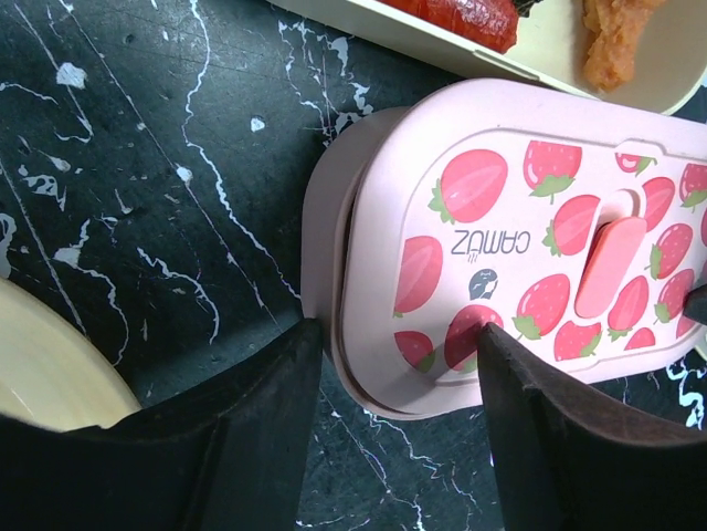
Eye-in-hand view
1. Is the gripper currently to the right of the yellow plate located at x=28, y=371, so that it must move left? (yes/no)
Yes.
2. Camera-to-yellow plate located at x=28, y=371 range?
0.13 m.
